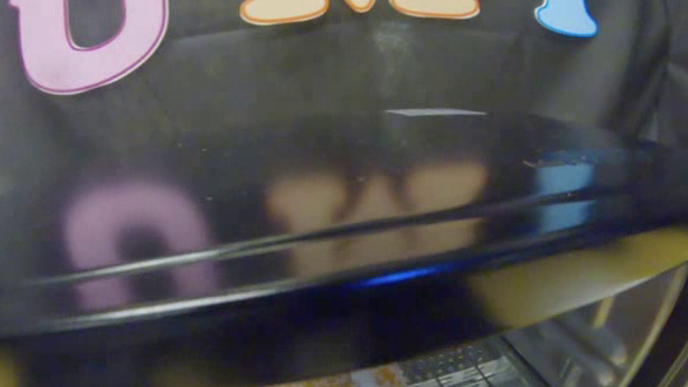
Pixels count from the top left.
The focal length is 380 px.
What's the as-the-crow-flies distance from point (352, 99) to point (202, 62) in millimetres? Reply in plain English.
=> The distance from point (352, 99) to point (202, 62) is 213 millimeters.
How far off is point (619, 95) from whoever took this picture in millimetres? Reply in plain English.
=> In camera coordinates, point (619, 95) has a depth of 613 millimeters.
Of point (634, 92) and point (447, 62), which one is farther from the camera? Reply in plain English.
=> In terms of distance to the camera, between point (447, 62) and point (634, 92) the larger belongs to point (634, 92).
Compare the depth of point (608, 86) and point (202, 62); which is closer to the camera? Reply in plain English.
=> Measured from the camera, the closer of point (608, 86) and point (202, 62) is point (202, 62).
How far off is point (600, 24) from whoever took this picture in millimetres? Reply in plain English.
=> The depth of point (600, 24) is 558 millimeters.
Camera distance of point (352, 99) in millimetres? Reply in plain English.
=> Measured from the camera, point (352, 99) is 527 millimeters away.
